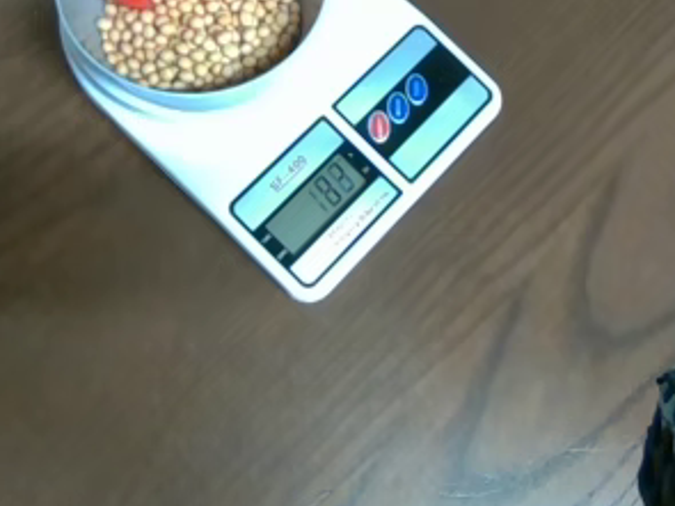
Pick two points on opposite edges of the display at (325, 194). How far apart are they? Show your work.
True size: about 5.1 cm
Edges: (280, 240), (353, 167)
Size in the image = sqrt((353 - 280)^2 + (240 - 167)^2) = 103 px
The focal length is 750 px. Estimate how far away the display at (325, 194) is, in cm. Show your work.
Distance from the camera = focal length * true size / size in the image = 750 * 5.1 / 103 = 37.1 cm
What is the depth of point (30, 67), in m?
0.396
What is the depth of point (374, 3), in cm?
39.2
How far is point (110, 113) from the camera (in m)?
0.370
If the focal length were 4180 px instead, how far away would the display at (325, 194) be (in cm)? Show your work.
Distance from the camera = focal length * true size / size in the image = 4180 * 5.1 / 103 = 207.0 cm
